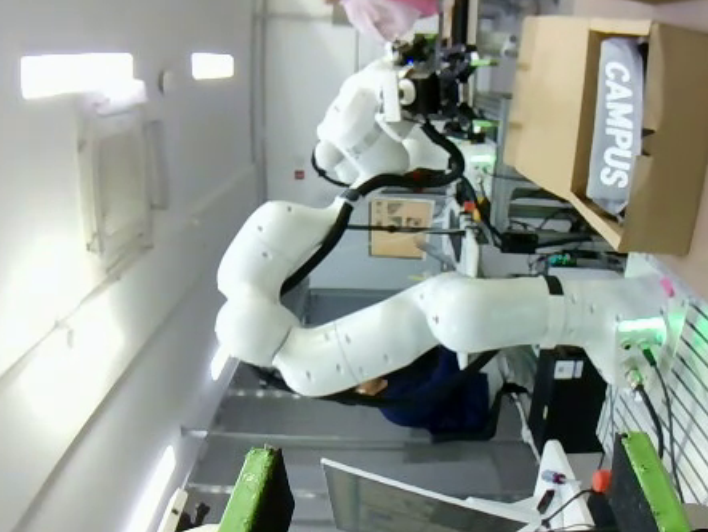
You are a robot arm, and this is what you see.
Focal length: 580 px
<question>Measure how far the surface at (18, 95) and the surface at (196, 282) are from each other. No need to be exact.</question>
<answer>2.1 metres</answer>
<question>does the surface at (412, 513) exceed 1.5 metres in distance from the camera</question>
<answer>nope</answer>
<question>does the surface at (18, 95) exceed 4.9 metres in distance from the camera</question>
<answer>nope</answer>
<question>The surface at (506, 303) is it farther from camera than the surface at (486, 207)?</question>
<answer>nope</answer>
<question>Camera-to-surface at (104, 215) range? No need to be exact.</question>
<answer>2.8 metres</answer>
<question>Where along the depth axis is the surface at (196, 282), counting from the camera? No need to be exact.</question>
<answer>3.9 metres</answer>
